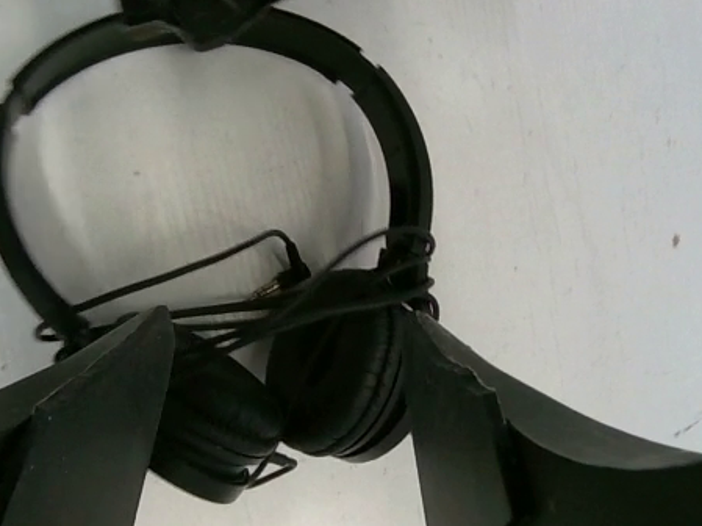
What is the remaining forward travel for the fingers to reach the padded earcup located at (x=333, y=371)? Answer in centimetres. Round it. 2 cm
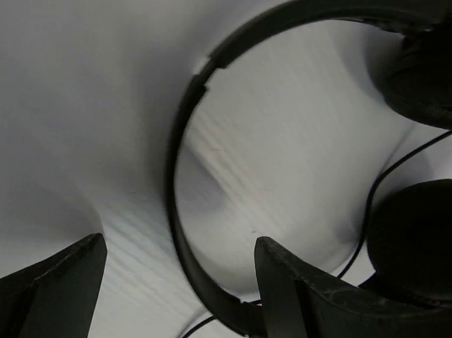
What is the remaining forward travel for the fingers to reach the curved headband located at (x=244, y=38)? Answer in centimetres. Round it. 5 cm
